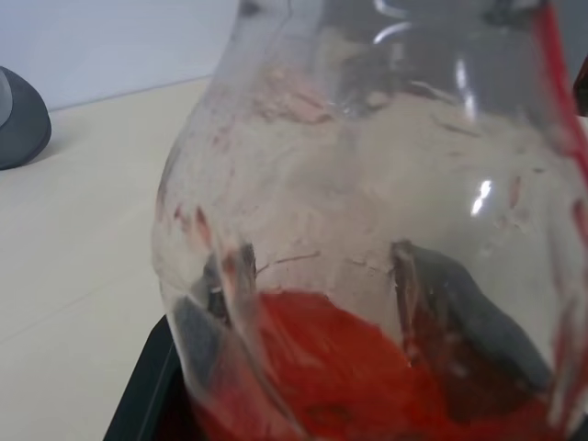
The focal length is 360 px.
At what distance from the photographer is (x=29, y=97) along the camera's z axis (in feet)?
1.217

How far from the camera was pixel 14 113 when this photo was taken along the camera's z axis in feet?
1.153

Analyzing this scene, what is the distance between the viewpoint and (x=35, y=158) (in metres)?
0.395

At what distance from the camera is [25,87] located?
14.62 inches

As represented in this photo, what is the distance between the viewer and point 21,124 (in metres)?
0.357
